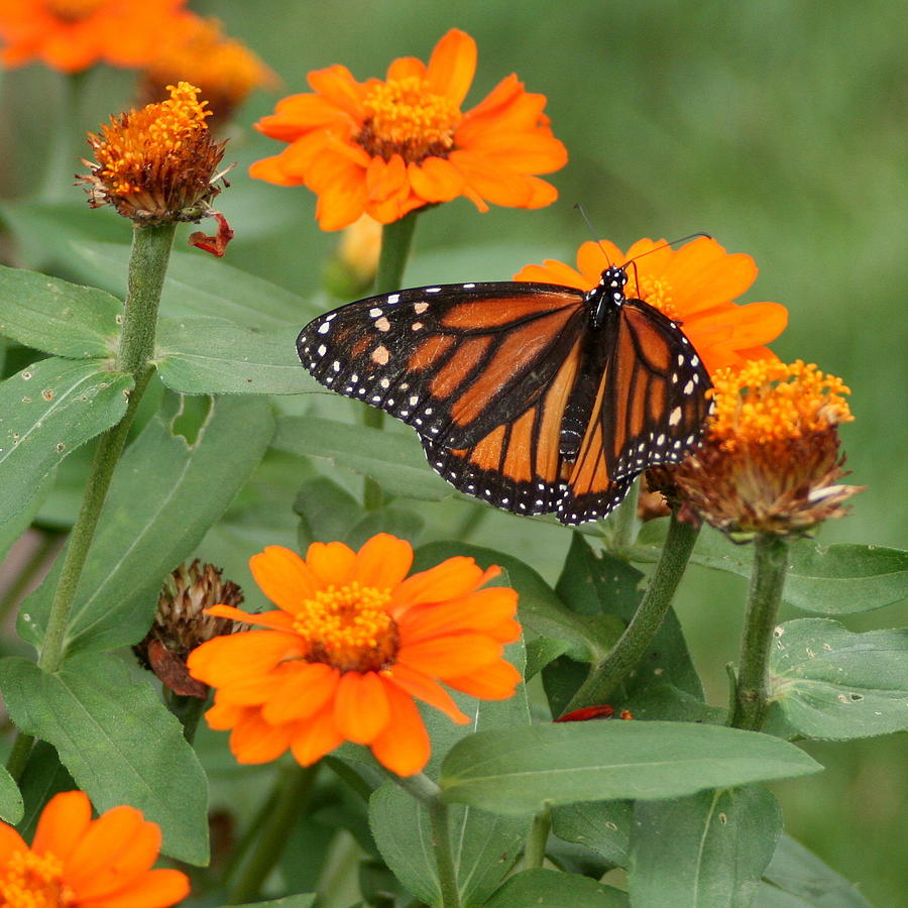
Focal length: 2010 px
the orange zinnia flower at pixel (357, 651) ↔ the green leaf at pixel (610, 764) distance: 0.05 m
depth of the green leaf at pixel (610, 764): 0.34 m
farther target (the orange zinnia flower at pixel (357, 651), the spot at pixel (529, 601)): The spot at pixel (529, 601)
